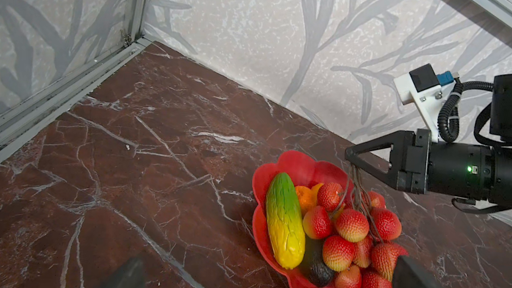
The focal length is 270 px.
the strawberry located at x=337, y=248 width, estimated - 1.5 inches.
